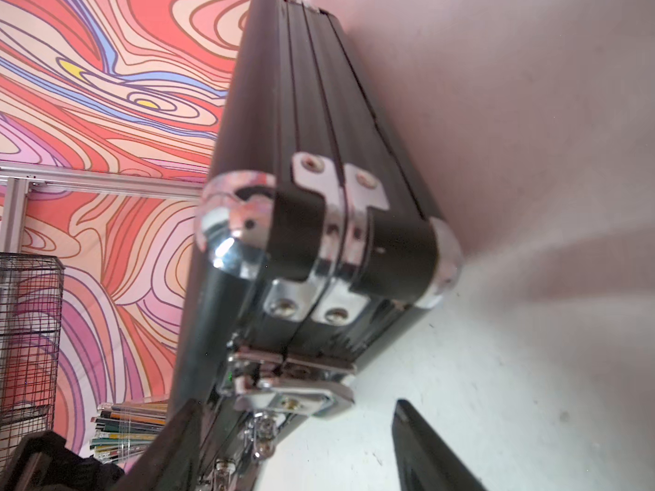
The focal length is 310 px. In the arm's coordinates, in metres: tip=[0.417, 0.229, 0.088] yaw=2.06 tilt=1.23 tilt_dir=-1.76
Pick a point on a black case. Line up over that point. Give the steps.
Black case: pixel (326, 255)
Where the gripper would land: (467, 388)
Gap right in the picture ≈ 0.029 m (measured parallel to the ground, though from here the point appears left of the landing spot)
Gap up in the picture ≈ 0.042 m
Picture right, in the arm's axes = (cos(yaw), sin(yaw)) = (cos(2.06), sin(2.06)) = (-0.470, 0.883)
Picture up, in the arm's axes = (-sin(yaw), cos(yaw)) = (-0.883, -0.470)
Move = gap right × picture right + gap up × picture up = 0.029 × (-0.470, 0.883) + 0.042 × (-0.883, -0.470) = (-0.051, 0.006) m
New position = tip + move = (0.417, 0.229) + (-0.051, 0.006) = (0.366, 0.235) m
Length of the move = √((-0.051)² + 0.006²) = 0.051 m
Lined up before moving (within 0.02 m)? 0.051 ≥ 0.02, so no
